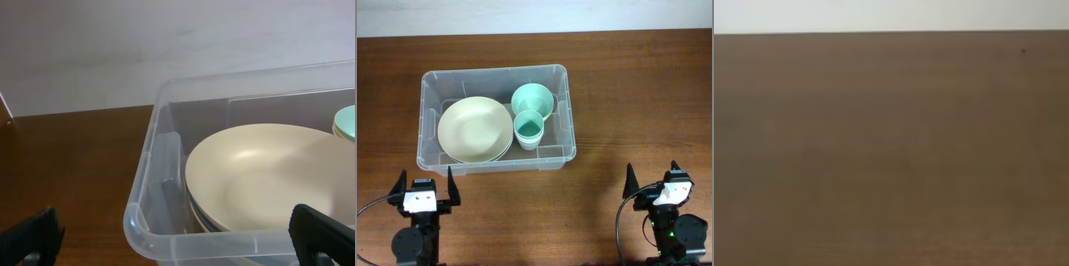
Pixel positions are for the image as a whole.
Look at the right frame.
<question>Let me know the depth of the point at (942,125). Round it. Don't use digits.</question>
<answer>forty-four centimetres</answer>
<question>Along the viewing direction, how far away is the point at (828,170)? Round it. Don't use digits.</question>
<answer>thirty-nine centimetres</answer>
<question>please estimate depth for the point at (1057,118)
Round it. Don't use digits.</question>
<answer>forty-four centimetres</answer>
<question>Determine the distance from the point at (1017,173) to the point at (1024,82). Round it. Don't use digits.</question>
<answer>fourteen centimetres</answer>
